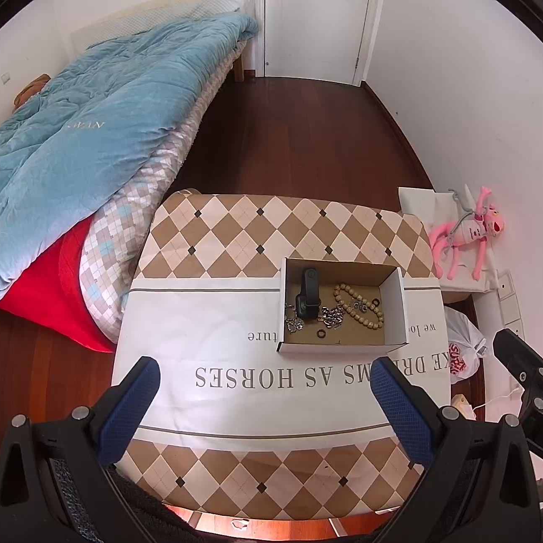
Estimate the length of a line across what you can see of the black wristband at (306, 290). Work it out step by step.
Physical span ≈ 7.9 cm
Edge pixels: (306, 267), (308, 320)
Apparent span = √((308 − 306)² + (320 − 267)²) = 53 px
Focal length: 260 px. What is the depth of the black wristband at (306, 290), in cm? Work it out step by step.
Distance = focal length × physical span ÷ apparent span = 260 × 7.9 ÷ 53 = 38.8 cm
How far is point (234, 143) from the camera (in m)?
1.26
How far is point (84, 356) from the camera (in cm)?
78.1
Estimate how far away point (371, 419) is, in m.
0.33
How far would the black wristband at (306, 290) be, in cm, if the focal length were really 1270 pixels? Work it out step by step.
Distance = focal length × physical span ÷ apparent span = 1270 × 7.9 ÷ 53 = 189.3 cm
